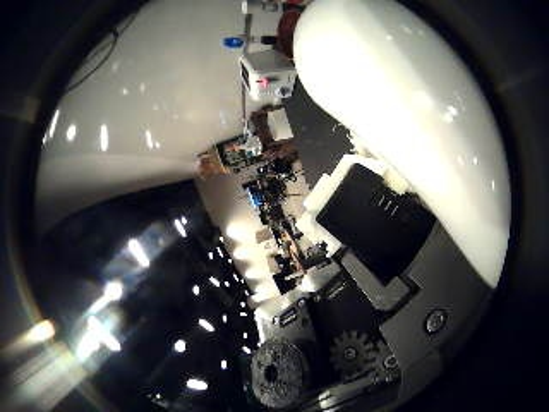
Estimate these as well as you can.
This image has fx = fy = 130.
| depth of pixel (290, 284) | 210 centimeters |
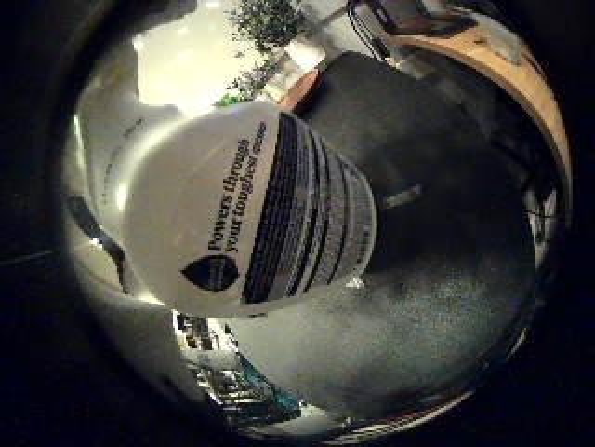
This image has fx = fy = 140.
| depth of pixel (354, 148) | 17 centimeters |
